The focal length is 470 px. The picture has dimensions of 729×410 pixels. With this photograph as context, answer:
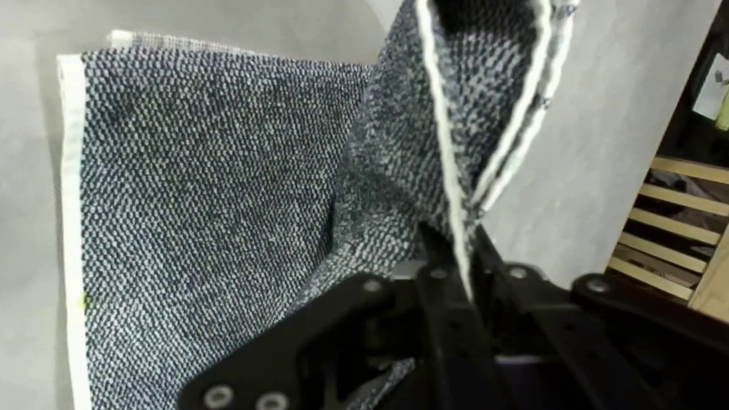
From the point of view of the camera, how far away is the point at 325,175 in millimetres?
314

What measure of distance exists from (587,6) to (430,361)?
0.485 meters

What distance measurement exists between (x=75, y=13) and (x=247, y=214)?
134 mm

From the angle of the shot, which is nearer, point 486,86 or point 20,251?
point 486,86

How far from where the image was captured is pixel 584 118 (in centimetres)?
54.6

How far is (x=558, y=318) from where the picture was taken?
100 millimetres

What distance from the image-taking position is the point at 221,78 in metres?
0.252

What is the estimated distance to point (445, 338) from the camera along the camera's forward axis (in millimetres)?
93

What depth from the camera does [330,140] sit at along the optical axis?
306 millimetres

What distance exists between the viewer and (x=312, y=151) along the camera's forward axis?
30.3 cm

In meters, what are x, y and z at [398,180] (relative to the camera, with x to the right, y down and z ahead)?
(0.012, -0.009, 0.172)

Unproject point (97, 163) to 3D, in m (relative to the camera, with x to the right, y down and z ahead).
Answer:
(-0.131, -0.020, 0.234)

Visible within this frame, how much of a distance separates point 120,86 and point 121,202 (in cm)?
6.0

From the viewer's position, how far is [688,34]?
64.4cm

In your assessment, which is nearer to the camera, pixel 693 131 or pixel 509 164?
pixel 509 164

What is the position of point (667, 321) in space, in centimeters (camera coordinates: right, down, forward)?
(6.8, 2.6, 10.5)

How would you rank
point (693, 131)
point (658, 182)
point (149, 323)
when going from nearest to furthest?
point (149, 323)
point (658, 182)
point (693, 131)

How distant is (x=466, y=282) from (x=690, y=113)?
2.432m

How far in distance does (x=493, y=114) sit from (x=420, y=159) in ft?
0.093

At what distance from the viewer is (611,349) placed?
91mm

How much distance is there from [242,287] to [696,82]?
231.0 centimetres

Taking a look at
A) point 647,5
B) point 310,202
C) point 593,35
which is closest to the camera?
point 310,202
